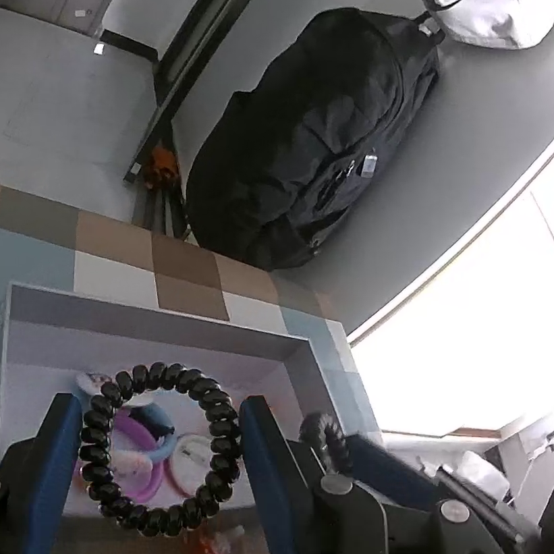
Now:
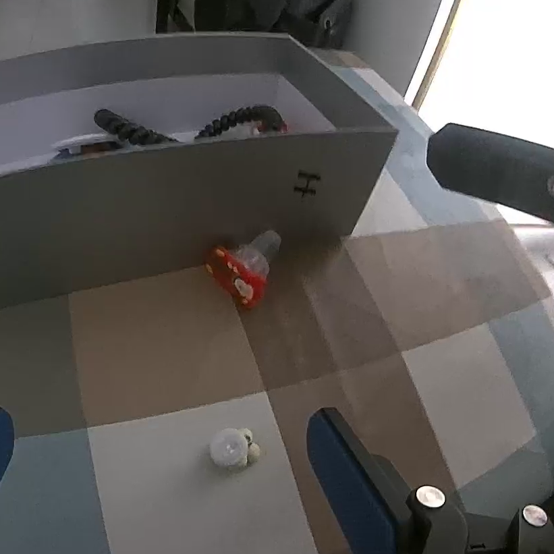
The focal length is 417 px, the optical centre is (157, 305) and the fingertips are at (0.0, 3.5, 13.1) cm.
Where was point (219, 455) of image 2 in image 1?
out of view
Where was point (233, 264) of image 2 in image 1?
[208, 551]
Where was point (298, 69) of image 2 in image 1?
[297, 360]
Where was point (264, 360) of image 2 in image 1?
out of view
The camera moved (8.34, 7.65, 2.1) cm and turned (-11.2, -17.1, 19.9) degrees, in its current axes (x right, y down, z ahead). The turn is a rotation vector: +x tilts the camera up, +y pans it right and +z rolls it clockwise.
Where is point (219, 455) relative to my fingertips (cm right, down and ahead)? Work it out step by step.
In image 1: out of view, so can't triangulate
Depth ≈ 12.1 cm
Right of the camera ≈ 1.9 cm
Down from the camera ≈ 4.6 cm
Offset = (right, down, depth) - fingertips = (1.9, 4.6, 12.1) - (0.0, 3.5, 13.1) = (1.9, 1.1, -1.0) cm
Between the fingers? yes
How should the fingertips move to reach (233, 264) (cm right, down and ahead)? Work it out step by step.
In image 1: (208, 551)
Lens distortion: too large to triangulate
Depth ≈ 15.4 cm
Right of the camera = (x - centre x) * depth / focal length = (233 - 157) * 15.4 / 417 = 2.8 cm
Down from the camera = (y - centre y) * depth / focal length = (264 - 305) * 15.4 / 417 = -1.5 cm
Offset = (right, down, depth) - fingertips = (2.8, -1.5, 15.4) - (0.0, 3.5, 13.1) = (2.8, -5.0, 2.3) cm
Between the fingers? no
